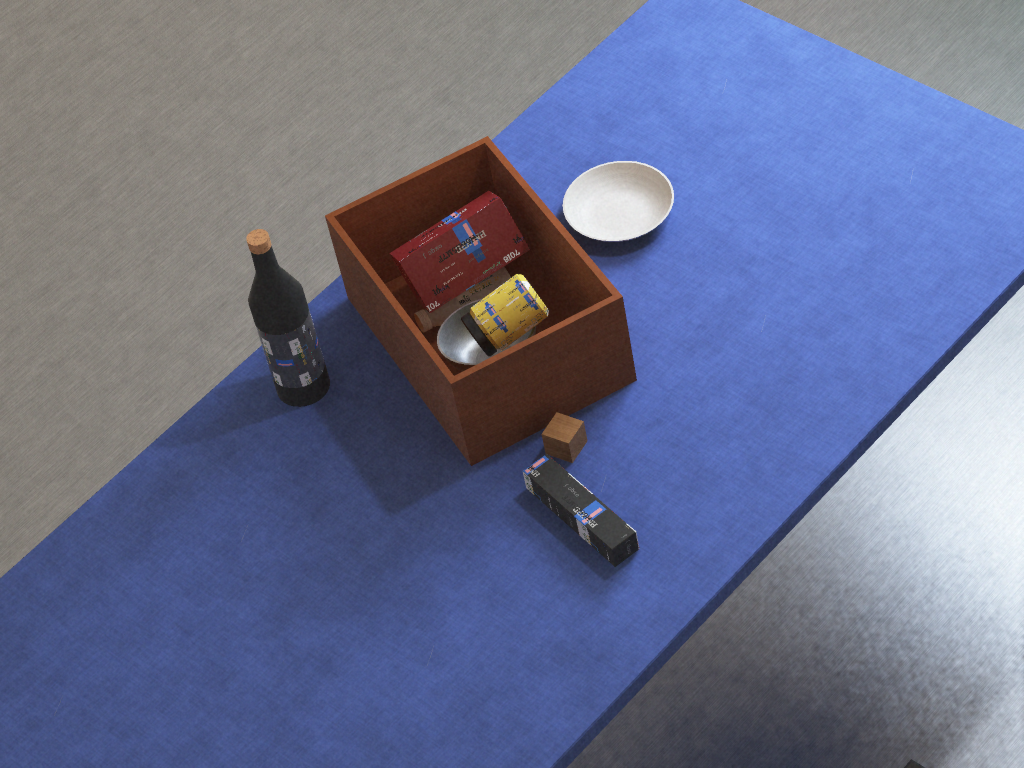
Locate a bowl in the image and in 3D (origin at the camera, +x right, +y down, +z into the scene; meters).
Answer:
[618, 201], at (0.154, -0.265, 3.943)

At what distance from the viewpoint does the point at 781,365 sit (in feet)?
12.135

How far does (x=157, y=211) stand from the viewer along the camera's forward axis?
4.989 meters

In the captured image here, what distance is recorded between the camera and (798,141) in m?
3.976

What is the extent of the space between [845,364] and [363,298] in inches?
26.59

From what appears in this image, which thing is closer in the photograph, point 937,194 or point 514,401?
point 514,401

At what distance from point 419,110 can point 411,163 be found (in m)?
0.140

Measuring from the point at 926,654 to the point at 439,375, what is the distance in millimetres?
991

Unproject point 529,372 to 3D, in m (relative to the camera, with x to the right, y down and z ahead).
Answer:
(0.023, -0.015, 3.597)

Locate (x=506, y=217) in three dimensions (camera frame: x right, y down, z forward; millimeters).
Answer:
(-8, -230, 3754)

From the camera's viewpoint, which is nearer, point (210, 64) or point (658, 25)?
point (658, 25)

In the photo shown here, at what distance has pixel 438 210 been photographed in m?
3.863

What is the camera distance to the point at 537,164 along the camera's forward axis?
4.024m

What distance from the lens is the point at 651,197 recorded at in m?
3.934

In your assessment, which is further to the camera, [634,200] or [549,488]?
[634,200]

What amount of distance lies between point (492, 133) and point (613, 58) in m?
0.866

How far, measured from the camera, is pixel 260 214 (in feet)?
16.221

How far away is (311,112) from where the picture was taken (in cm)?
510.5
